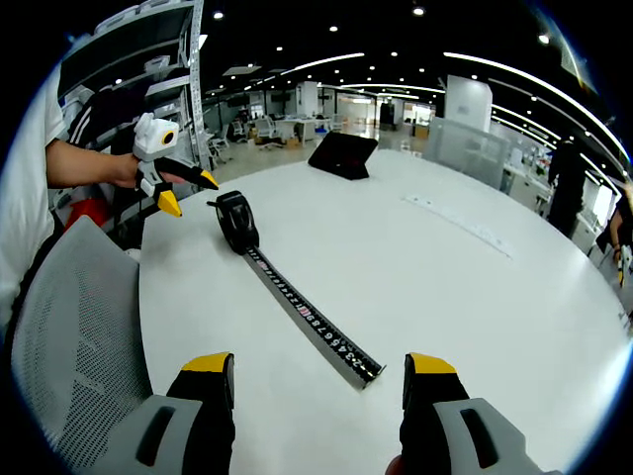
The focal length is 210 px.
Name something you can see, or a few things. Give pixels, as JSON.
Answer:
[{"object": "grey mesh chair", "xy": [69, 337]}]

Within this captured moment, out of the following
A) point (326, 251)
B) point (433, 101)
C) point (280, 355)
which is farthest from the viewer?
point (433, 101)

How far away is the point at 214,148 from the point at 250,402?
5.083 m

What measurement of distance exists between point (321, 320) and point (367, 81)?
6.851m

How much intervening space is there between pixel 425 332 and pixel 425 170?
0.682 m

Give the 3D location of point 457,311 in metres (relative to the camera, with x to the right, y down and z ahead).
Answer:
(0.175, 0.076, 0.217)

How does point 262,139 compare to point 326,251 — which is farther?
point 262,139

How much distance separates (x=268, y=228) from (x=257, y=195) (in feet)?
0.532

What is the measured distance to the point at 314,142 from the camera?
173.52 inches

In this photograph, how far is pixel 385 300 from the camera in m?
0.238

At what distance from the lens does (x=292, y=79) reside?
14.702ft

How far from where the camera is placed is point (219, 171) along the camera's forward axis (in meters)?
3.227

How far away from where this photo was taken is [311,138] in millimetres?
4482

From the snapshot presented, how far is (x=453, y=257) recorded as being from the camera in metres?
0.294

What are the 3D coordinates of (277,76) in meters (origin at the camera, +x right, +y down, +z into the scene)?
(-1.193, -4.984, 4.340)

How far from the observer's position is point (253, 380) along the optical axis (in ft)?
0.536

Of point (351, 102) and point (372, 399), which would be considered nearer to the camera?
point (372, 399)

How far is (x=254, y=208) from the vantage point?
42.9 cm
